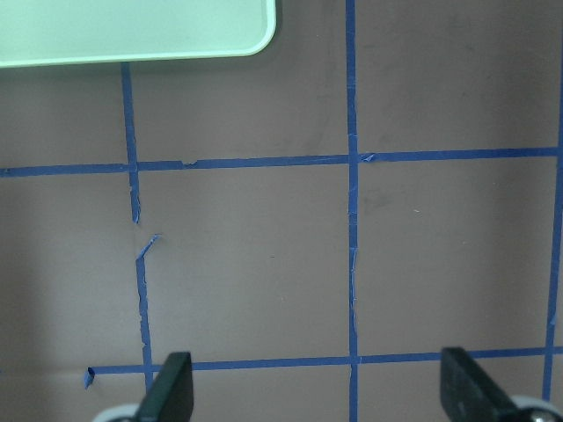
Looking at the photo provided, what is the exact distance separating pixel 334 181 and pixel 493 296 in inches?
9.15

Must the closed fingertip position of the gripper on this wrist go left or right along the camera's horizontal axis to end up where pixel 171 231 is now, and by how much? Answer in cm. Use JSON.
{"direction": "left", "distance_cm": 13.6}

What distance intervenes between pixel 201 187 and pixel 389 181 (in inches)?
8.20

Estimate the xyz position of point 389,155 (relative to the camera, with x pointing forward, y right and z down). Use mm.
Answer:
(450, 117, -63)

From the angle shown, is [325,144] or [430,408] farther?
[430,408]

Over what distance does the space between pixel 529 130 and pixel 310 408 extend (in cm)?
40.6

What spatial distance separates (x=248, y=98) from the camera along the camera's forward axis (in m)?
0.44

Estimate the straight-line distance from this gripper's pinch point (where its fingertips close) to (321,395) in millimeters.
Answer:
368

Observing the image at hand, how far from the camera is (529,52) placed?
436 mm

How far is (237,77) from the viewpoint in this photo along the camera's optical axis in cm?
43.3

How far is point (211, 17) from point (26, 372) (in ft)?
1.49

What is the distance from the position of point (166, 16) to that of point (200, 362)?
1.262ft

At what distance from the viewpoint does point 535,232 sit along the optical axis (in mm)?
466

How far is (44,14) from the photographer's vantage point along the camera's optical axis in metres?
0.42

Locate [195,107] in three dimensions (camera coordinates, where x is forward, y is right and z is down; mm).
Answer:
(437, -93, -112)

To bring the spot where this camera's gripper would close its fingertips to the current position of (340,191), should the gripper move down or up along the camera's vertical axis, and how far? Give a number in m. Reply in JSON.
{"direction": "up", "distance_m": 0.081}

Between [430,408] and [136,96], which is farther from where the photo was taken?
[430,408]

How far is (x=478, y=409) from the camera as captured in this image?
0.12m

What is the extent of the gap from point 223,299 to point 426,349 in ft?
0.81

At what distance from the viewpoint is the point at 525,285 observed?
0.47 metres

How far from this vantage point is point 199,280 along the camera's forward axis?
0.47 meters

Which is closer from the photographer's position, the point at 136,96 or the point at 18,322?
the point at 136,96

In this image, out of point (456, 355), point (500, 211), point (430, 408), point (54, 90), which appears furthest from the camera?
point (430, 408)

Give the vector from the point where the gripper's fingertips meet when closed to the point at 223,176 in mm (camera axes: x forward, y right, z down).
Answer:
(288, -78, -98)

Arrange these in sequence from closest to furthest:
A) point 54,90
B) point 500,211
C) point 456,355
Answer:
point 456,355 → point 54,90 → point 500,211

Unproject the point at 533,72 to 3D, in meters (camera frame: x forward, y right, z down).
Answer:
(0.439, 0.271, -0.152)

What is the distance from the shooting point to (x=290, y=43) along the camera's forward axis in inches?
16.91
